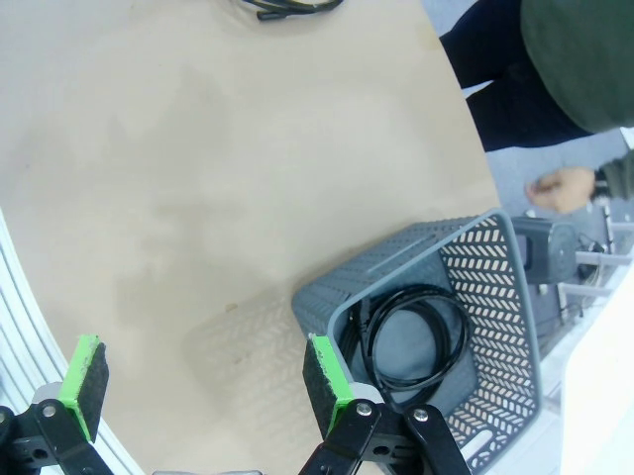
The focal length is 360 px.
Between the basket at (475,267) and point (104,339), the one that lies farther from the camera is the basket at (475,267).
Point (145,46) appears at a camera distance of 30.9 cm.
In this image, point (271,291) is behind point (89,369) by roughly 26.6 cm.
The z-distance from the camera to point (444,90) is 43.5 cm.
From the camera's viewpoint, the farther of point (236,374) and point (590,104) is point (590,104).
